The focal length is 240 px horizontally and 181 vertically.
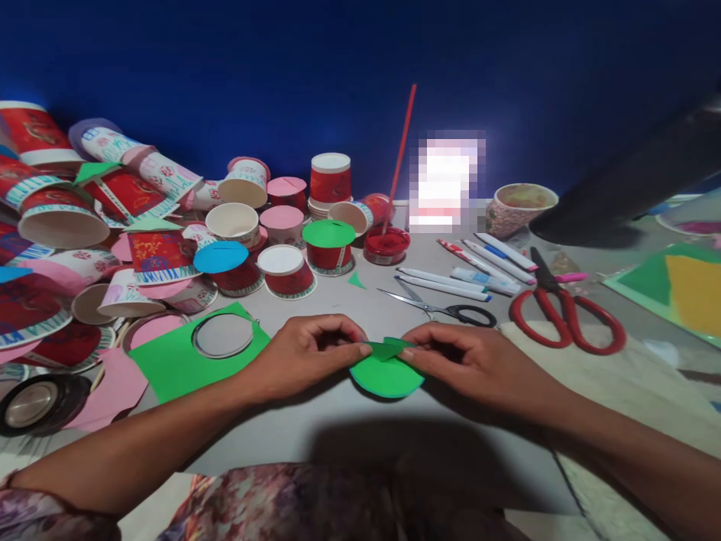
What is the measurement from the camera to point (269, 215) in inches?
12.96

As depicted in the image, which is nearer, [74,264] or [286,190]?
[74,264]

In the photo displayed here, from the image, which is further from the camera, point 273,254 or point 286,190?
point 286,190

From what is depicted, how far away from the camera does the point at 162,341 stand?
26.1 centimetres

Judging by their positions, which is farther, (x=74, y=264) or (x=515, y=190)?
(x=515, y=190)

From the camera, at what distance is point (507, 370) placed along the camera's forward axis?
0.201 metres

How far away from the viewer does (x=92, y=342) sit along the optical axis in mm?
239

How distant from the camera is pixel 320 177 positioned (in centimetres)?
33.4

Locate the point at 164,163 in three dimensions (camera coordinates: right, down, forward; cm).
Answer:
(-25.0, -18.3, 27.3)

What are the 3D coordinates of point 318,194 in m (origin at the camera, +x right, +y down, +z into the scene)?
(-0.065, -0.152, 0.361)

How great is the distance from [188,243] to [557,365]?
46.9cm

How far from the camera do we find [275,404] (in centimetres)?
24.0

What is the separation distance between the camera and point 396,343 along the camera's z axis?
9.37 inches

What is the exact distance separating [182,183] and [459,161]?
40.2 centimetres

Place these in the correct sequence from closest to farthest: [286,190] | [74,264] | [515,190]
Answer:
[74,264] < [286,190] < [515,190]

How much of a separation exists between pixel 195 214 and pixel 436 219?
37.2cm

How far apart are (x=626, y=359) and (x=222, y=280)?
0.458 metres

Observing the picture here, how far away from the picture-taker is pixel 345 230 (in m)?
0.304

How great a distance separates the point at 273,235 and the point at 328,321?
0.207 m

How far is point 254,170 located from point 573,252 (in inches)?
19.07

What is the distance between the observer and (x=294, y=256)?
0.276 metres

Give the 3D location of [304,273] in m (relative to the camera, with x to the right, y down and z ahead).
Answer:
(-0.069, 0.005, 0.290)

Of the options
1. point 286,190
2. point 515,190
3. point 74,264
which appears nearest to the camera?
point 74,264
